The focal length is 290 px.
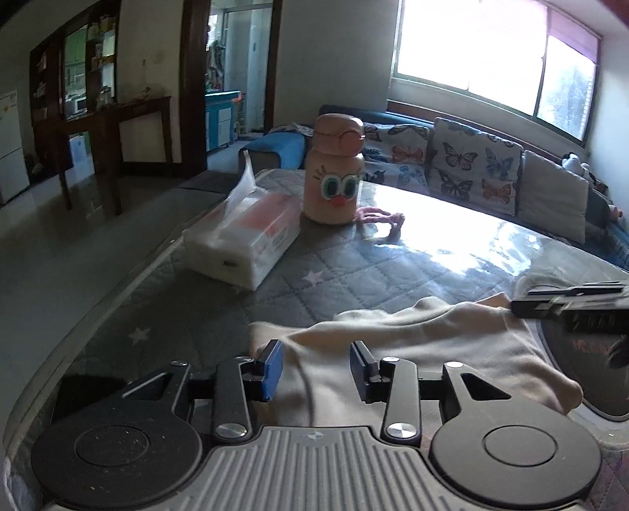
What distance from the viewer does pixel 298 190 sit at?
506 millimetres

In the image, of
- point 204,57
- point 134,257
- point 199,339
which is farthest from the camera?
point 204,57

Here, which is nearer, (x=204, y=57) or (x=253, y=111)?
(x=204, y=57)

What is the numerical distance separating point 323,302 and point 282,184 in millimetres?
313

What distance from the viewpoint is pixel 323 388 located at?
0.18m

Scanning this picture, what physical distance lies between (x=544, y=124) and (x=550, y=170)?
104.7 centimetres

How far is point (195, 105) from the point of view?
2021 millimetres

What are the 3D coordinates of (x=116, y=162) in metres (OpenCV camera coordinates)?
(-2.015, -1.142, 2.259)

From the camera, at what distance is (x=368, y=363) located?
107mm

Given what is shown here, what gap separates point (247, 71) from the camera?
3.12m

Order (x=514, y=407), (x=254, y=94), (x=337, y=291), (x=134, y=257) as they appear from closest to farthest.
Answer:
(x=514, y=407)
(x=337, y=291)
(x=134, y=257)
(x=254, y=94)

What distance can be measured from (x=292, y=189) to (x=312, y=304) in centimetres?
29.3

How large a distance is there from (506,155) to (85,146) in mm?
4499

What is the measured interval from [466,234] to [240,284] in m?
0.37

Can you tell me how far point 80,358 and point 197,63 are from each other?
2.53 m

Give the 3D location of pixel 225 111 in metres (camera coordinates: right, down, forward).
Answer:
(-1.057, -1.893, 2.844)

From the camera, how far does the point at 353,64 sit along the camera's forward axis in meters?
1.53

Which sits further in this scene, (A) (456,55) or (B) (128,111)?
(A) (456,55)

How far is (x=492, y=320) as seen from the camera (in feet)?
0.82

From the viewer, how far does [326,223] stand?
403mm

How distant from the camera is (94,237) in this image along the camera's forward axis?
1.59 meters

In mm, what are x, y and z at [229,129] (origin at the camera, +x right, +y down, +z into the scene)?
(-1057, -1757, 3071)

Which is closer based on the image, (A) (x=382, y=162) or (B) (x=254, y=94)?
(A) (x=382, y=162)
